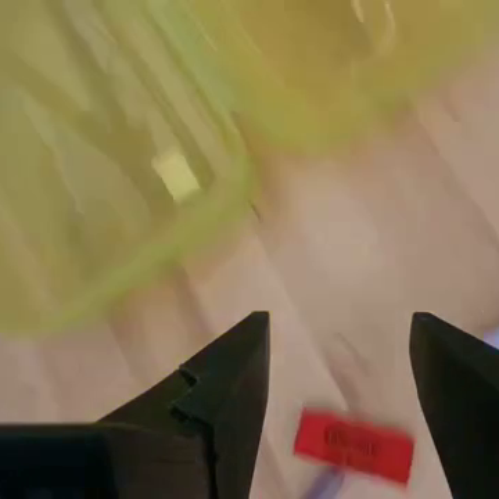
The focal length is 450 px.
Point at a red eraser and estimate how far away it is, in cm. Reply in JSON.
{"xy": [356, 445], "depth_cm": 19.4}
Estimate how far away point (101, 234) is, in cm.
23.5
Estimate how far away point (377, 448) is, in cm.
19.3
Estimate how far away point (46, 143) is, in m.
0.248
